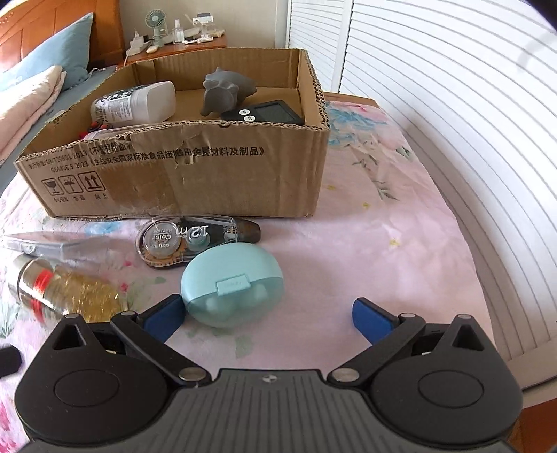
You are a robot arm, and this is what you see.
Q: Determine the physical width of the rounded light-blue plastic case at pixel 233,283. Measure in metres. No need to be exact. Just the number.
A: 0.06
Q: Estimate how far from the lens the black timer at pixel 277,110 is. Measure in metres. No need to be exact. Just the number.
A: 0.23
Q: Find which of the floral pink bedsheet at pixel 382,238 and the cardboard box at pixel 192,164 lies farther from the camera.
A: floral pink bedsheet
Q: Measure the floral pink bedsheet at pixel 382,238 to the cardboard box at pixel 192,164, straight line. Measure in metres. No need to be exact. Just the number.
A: 0.14
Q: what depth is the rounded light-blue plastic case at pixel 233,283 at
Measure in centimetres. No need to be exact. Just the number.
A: 14
